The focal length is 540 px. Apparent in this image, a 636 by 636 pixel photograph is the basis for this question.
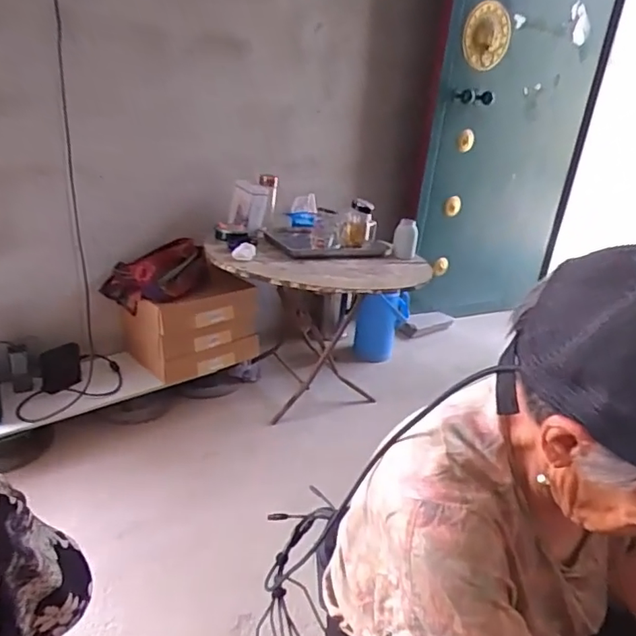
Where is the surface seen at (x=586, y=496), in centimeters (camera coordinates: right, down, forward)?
(20.2, 13.5, 40.7)

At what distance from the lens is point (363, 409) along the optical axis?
1776mm

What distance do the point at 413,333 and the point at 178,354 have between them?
1.12 metres

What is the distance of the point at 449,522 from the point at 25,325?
145.4cm

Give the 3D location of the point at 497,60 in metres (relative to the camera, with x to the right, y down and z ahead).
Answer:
(0.700, -1.005, 2.107)

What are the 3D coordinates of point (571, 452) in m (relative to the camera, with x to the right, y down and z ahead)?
(0.182, 0.097, 0.388)

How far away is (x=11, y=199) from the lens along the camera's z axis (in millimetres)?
1402

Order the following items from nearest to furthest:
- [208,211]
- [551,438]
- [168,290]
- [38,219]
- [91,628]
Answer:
[551,438]
[91,628]
[38,219]
[168,290]
[208,211]

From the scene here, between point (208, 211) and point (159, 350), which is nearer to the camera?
point (159, 350)

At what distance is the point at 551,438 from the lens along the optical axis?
1.282 feet

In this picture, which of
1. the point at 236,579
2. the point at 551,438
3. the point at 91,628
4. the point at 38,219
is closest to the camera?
the point at 551,438

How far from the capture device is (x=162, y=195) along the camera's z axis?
5.934 feet

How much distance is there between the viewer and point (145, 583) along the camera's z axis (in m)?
1.12

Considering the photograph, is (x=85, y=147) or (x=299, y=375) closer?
(x=85, y=147)

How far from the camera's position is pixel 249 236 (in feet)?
5.98

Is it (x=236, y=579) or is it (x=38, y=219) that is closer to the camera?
(x=236, y=579)

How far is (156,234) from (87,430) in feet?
2.20

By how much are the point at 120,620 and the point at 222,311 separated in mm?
906

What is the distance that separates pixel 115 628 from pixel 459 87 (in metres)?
2.12

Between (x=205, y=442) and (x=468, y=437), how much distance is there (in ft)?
4.21

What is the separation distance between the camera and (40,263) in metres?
1.53

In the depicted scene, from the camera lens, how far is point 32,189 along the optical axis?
145.4cm

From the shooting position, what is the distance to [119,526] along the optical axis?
4.174 feet
